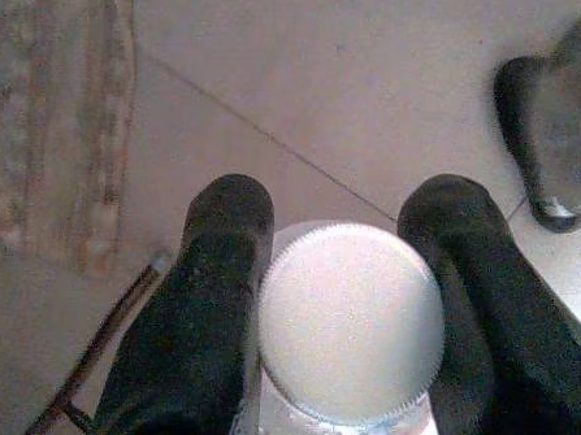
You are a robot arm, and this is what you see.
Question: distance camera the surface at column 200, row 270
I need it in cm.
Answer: 7.2

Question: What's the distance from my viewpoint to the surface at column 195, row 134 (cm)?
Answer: 71.8

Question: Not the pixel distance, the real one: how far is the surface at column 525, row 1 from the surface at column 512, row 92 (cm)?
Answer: 10.2

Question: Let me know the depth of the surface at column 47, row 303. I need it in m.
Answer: 0.866

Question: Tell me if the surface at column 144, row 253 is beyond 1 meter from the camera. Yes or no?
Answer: no

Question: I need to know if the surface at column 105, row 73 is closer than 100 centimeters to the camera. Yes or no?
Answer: yes

